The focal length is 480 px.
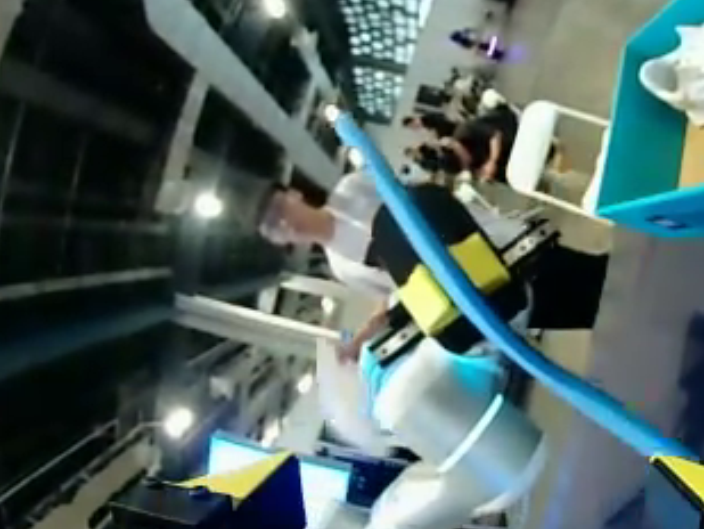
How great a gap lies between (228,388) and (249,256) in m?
2.008

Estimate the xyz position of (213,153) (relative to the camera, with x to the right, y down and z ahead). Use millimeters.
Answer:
(-1985, -1509, 6390)

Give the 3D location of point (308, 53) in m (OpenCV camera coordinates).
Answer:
(-0.863, -3.431, 7.395)

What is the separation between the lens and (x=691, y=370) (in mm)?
490

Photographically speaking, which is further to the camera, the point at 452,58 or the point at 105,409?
the point at 452,58

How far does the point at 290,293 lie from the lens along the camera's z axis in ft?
23.601

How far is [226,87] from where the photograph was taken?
611.7cm

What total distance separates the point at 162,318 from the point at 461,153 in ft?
14.417

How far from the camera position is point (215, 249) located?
273.18 inches

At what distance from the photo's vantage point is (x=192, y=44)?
5241 millimetres

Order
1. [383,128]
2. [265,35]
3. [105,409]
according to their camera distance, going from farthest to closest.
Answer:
[383,128] → [265,35] → [105,409]

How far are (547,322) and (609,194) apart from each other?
102.3 cm

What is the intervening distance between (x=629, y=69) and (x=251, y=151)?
6.922m

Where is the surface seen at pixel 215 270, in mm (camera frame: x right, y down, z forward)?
(-2077, 68, 7044)

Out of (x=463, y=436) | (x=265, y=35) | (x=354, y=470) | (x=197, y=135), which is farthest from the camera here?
(x=265, y=35)

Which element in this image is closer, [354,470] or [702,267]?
[702,267]

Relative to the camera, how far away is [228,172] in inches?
266.95

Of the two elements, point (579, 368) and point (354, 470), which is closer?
point (354, 470)

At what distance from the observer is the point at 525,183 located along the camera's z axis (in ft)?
6.789

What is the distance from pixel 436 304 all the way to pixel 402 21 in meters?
7.720

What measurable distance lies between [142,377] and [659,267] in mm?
6376

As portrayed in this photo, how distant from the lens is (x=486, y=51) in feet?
21.085

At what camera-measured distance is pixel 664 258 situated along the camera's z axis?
24.60 inches
